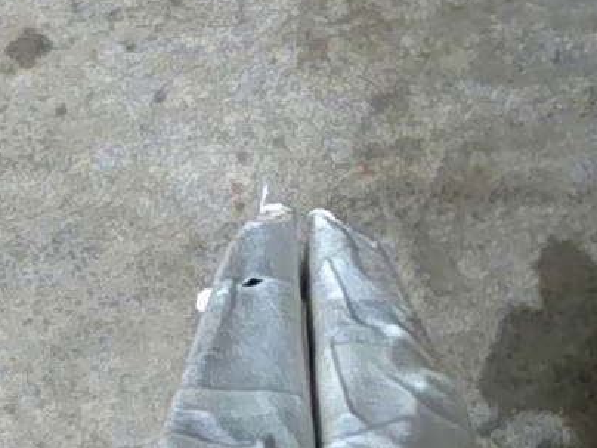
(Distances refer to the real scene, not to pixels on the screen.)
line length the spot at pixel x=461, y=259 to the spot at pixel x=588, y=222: 7 centimeters
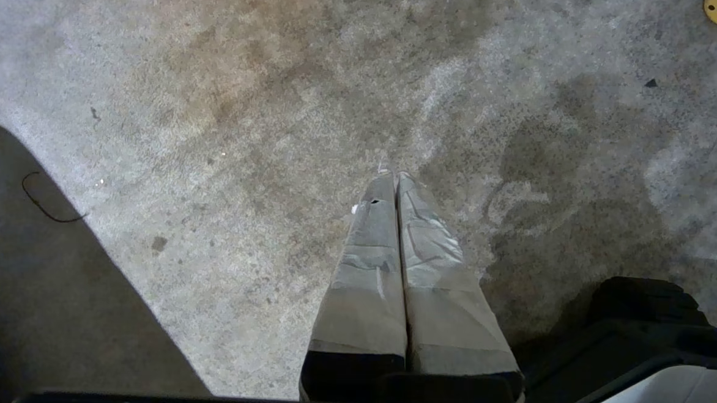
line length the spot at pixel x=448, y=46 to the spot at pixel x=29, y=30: 55 centimeters
